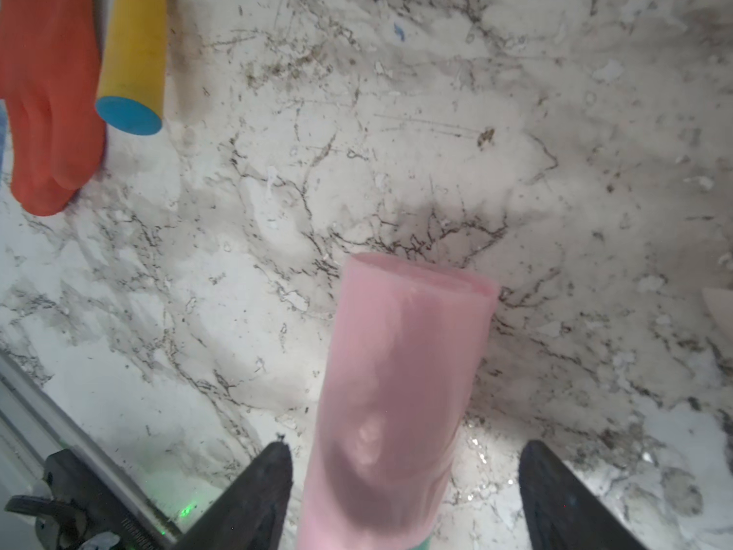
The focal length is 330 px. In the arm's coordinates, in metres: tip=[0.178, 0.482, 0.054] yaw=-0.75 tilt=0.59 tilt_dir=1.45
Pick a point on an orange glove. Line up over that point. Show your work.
Orange glove: at (42, 102)
Spot straight below the gripper: (399, 461)
Gap right in the picture ≈ -0.246 m
Gap up in the picture ≈ 0.151 m
Picture right, in the arm's axes = (cos(yaw), sin(yaw)) = (cos(-0.75), sin(-0.75)) = (0.732, -0.682)
Picture up, in the arm's axes = (-sin(yaw), cos(yaw)) = (0.682, 0.732)
Move = gap right × picture right + gap up × picture up = -0.246 × (0.732, -0.682) + 0.151 × (0.682, 0.732) = (-0.077, 0.278) m
Goal = tip + move = (0.178, 0.482) + (-0.077, 0.278) = (0.101, 0.760) m
Distance to move = √((-0.077)² + 0.278²) = 0.288 m
Lined up to begin with (within 0.02 m)? 0.288 ≥ 0.02, so no
